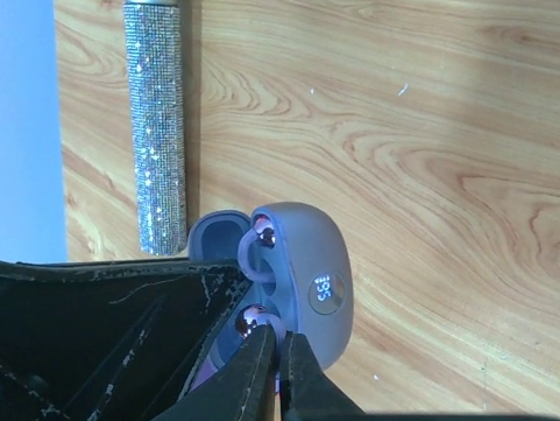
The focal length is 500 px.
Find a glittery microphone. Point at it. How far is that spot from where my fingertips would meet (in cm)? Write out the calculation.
Where the fingertips would meet: pixel (280, 337), depth ≈ 14.9 cm
Glittery microphone: pixel (158, 128), depth ≈ 37.2 cm
Ahead = object depth - fingertip depth = 37.2 - 14.9 = 22.3 cm
Right of the fingertips ≈ -9.9 cm
Down from the fingertips ≈ -12.8 cm
Total distance = √(ahead² + right² + down²) = √(22.3² + (-9.9)² + (-12.8)²) = 27.6 cm
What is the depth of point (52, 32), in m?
0.56
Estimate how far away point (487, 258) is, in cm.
25.5
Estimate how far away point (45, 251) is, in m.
0.67
